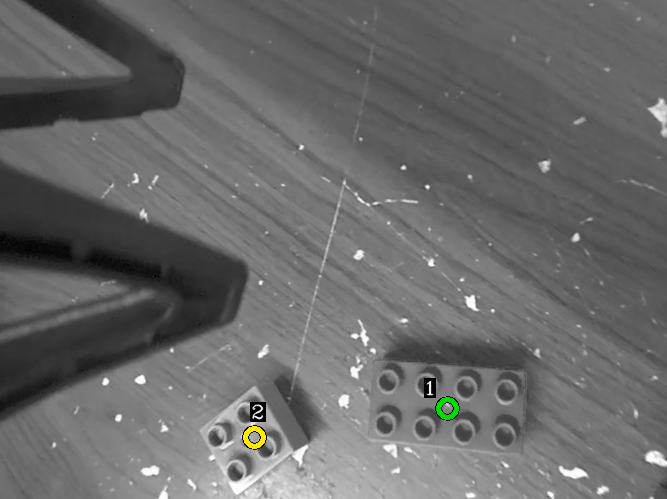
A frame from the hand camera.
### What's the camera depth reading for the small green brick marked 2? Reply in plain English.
Maybe 233 millimetres.

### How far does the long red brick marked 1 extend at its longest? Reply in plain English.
I'd put the long red brick marked 1 at 63 millimetres.

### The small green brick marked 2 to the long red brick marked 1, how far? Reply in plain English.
84 millimetres

